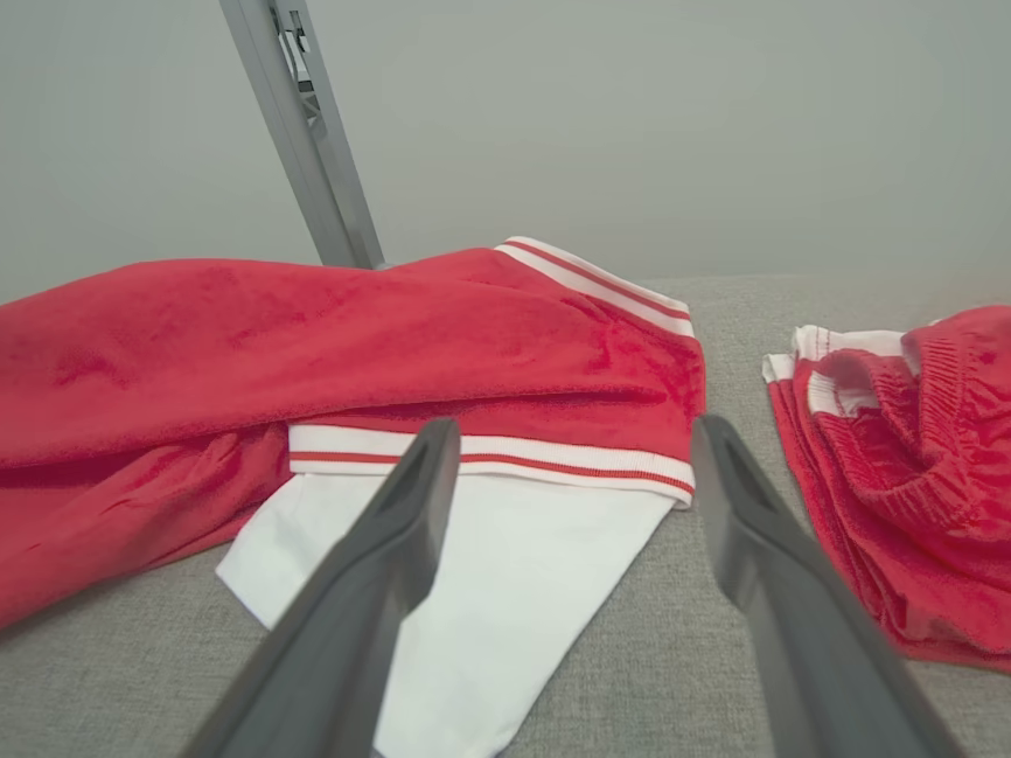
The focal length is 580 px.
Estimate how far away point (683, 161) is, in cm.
59.0
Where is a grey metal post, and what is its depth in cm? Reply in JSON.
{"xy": [270, 35], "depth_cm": 54.1}
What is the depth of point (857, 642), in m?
0.065
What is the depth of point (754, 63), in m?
0.530
